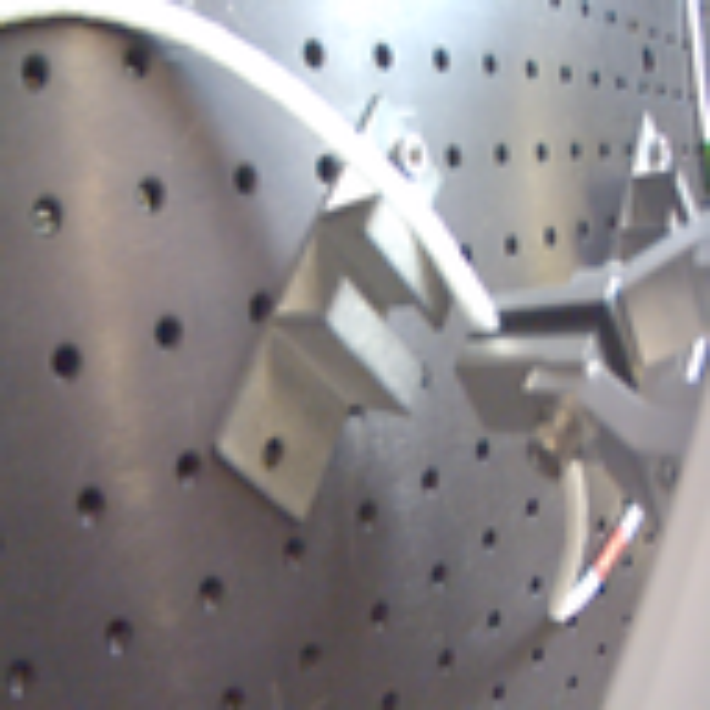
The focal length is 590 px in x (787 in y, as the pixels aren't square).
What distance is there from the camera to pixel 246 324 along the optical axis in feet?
0.460

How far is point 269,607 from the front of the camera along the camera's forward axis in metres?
0.144

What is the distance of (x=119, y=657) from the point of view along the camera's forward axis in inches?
4.77

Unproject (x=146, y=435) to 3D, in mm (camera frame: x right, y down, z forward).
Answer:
(-48, 13, 126)

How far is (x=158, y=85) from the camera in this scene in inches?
4.91

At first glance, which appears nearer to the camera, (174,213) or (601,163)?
(174,213)

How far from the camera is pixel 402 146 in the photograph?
0.519 ft

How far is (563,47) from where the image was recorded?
0.218m

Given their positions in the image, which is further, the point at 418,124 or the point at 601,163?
the point at 601,163

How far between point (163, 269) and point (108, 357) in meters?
0.020

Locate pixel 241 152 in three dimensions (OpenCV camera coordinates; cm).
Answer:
(-2.9, -3.8, 13.8)

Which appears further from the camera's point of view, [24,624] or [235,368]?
[235,368]

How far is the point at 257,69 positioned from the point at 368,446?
82 millimetres

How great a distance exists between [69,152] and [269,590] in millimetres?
93

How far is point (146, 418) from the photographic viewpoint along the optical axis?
125 mm

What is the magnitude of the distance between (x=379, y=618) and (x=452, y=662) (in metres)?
0.035

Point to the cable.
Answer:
(280,85)

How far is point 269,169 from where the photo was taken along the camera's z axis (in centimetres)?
14.2
